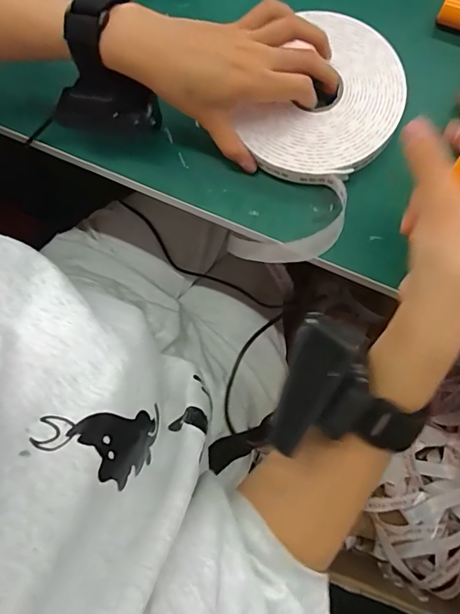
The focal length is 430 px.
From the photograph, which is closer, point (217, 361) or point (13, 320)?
point (13, 320)

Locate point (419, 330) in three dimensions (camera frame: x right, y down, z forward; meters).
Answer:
(0.099, 0.012, 0.217)

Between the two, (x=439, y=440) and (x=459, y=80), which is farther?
(x=439, y=440)

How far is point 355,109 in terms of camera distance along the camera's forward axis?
30.3 centimetres

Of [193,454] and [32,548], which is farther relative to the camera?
[193,454]

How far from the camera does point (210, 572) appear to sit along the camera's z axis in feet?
0.699

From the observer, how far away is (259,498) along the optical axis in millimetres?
274

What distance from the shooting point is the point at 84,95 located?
292mm

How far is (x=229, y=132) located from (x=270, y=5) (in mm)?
90

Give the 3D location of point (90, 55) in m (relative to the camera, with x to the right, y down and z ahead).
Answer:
(-0.090, -0.164, 0.276)

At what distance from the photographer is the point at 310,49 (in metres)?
0.284

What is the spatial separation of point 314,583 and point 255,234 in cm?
22.5

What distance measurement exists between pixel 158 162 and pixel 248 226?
9.0 centimetres

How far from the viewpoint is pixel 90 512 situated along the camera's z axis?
186 millimetres

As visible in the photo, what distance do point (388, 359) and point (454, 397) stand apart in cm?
50.5

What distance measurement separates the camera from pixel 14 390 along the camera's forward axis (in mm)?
214

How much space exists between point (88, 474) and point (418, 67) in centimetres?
37.5

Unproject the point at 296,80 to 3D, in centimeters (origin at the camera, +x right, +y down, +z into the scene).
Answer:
(4.7, -15.7, 28.2)

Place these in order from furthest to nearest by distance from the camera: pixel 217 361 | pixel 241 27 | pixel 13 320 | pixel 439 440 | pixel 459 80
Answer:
pixel 439 440
pixel 217 361
pixel 459 80
pixel 241 27
pixel 13 320

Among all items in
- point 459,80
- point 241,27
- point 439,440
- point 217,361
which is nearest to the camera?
point 241,27

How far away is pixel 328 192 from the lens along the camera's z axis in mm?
317

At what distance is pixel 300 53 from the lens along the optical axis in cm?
28.1

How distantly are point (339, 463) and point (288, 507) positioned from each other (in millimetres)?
39
